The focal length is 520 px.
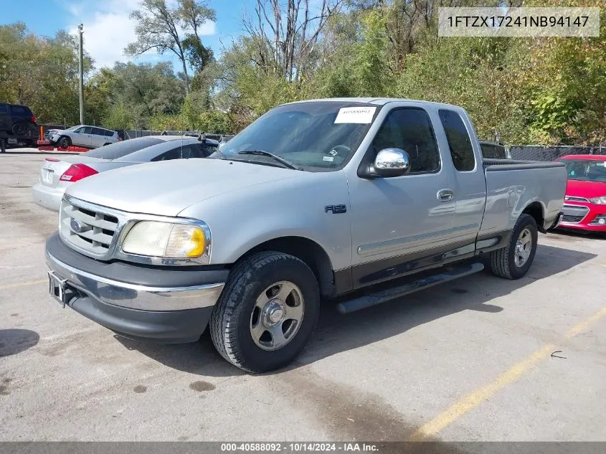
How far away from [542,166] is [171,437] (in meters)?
5.46

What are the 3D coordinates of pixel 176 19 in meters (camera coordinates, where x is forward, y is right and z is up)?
(53.56, -13.13, 21.55)

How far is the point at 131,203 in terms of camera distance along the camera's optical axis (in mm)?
3256

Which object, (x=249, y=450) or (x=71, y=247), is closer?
(x=249, y=450)

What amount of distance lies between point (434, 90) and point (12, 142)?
19764 mm

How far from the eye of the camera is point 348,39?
3316 cm

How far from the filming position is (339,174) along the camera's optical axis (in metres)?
3.87

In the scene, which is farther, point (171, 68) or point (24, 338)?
point (171, 68)

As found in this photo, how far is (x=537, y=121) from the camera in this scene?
19.8 m

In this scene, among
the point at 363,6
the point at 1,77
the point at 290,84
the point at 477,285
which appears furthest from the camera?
the point at 1,77

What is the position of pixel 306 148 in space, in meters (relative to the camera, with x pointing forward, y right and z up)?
(4.19, 0.03, 0.64)

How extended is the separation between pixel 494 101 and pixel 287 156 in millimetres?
15096

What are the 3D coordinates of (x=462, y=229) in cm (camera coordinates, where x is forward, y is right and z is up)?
(504, 156, -3)

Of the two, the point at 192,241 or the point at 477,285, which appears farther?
the point at 477,285

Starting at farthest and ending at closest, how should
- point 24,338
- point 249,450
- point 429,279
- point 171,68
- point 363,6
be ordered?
point 171,68, point 363,6, point 429,279, point 24,338, point 249,450

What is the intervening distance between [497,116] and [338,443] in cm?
1678

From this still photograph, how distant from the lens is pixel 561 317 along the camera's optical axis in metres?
5.07

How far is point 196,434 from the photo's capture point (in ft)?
9.38

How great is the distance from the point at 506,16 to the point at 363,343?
1963 centimetres

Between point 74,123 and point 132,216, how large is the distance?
166 feet

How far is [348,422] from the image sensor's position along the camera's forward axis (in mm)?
3043

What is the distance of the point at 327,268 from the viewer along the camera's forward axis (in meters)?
3.86

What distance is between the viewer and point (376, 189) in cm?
407
